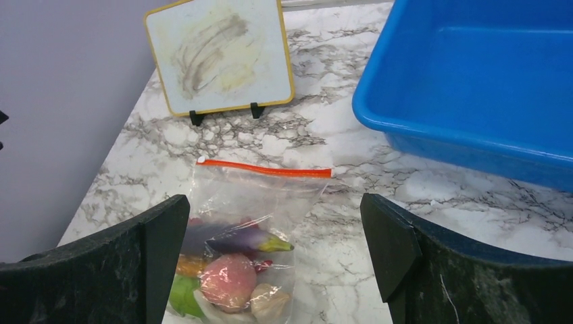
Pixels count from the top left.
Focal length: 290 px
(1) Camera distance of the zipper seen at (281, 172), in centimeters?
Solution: around 50.2cm
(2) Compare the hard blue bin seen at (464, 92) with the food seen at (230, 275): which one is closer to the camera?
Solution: the food
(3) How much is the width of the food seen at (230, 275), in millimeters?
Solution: around 66mm
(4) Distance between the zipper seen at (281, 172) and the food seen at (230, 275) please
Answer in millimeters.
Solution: around 192mm
